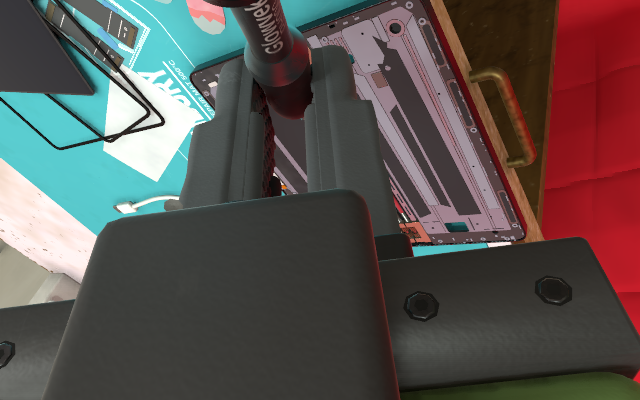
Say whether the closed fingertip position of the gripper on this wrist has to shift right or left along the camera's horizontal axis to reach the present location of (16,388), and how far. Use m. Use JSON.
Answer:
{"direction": "left", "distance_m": 0.033}

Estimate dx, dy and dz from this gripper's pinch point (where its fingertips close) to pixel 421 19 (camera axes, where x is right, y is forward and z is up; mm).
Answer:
(48, 40, 36)

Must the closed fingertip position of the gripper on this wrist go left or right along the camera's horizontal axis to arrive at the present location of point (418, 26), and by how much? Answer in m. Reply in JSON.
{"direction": "right", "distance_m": 0.047}

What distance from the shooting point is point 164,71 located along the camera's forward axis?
0.894 feet

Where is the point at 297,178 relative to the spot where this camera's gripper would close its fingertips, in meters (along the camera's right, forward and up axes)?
(-0.005, 0.145, -0.020)

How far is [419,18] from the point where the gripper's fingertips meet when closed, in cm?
7.2

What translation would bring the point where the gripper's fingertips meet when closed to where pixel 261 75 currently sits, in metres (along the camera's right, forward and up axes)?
(-0.006, -0.031, -0.002)

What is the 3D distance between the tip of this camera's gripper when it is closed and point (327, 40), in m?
0.071

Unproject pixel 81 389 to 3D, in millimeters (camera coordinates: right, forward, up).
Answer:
(-21, 44, -16)

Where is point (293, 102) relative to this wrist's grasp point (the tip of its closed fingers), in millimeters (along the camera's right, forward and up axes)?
(1, -10, -5)

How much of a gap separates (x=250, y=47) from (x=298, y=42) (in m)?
0.011

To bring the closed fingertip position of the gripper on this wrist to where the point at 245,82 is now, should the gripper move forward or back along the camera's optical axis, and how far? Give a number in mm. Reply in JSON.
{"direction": "back", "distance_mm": 19}

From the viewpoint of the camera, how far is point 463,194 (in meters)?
0.264

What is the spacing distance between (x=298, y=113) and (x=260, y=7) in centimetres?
6.3

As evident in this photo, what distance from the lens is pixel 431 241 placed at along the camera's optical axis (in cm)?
31.0

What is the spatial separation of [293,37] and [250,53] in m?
0.011

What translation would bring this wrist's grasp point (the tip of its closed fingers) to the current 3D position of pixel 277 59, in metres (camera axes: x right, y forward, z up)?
(-0.001, -0.037, 0.000)

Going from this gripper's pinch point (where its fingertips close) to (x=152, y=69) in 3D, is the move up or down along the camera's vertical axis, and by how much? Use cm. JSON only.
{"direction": "up", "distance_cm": 3.8}

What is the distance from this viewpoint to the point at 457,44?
0.306 metres

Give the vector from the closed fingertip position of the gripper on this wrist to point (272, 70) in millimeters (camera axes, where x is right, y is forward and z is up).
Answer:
(-3, -34, -2)
